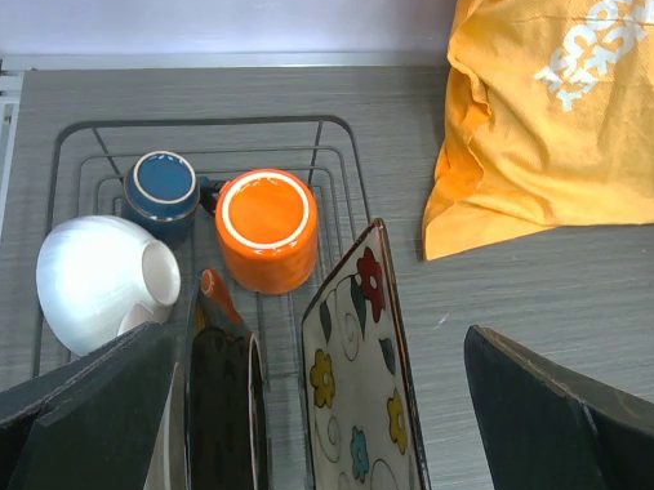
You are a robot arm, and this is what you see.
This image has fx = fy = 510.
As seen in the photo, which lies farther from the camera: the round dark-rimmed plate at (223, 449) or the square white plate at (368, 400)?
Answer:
square white plate
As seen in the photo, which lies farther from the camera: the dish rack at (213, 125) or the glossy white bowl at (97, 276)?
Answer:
dish rack
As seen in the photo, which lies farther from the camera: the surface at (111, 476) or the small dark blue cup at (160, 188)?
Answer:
small dark blue cup at (160, 188)
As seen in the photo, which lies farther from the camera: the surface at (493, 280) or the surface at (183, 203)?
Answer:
surface at (493, 280)
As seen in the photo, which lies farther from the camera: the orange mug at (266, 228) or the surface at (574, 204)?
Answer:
surface at (574, 204)
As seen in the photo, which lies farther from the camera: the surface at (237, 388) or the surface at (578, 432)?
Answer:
surface at (237, 388)
